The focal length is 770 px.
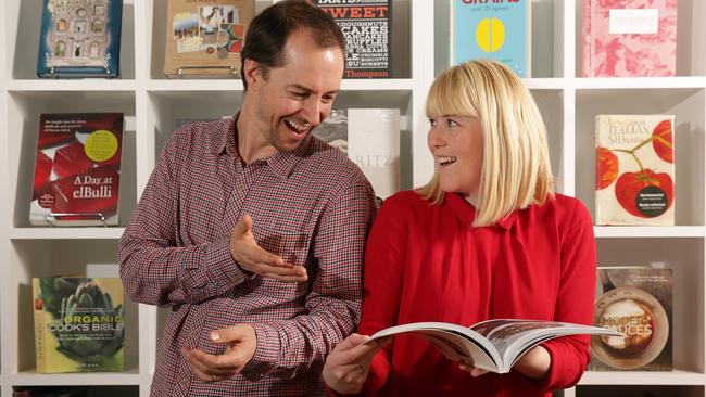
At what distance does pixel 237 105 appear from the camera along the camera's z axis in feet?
8.23

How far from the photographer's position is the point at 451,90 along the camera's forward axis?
1.52 meters

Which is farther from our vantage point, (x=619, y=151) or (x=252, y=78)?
(x=619, y=151)

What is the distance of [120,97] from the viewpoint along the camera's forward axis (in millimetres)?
2334

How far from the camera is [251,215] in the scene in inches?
62.7

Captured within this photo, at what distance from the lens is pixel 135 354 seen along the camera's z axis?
8.26ft

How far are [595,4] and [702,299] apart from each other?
2.96 feet

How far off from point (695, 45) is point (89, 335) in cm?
201

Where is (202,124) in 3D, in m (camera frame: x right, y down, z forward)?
(-0.35, -0.17, 1.80)

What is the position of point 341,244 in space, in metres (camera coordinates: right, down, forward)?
(-0.02, 0.09, 1.54)

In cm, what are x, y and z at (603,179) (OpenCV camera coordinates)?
(73, -6, 224)

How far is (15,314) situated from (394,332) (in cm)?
150

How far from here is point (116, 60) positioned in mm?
2266

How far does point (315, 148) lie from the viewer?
1.68 m

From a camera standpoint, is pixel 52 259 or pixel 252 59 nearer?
pixel 252 59

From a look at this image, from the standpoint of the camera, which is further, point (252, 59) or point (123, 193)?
point (123, 193)

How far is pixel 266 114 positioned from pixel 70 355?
111 cm

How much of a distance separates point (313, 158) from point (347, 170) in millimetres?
81

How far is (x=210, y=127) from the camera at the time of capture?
69.3 inches

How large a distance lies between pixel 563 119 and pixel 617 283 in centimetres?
51

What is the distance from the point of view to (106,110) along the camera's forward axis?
255cm
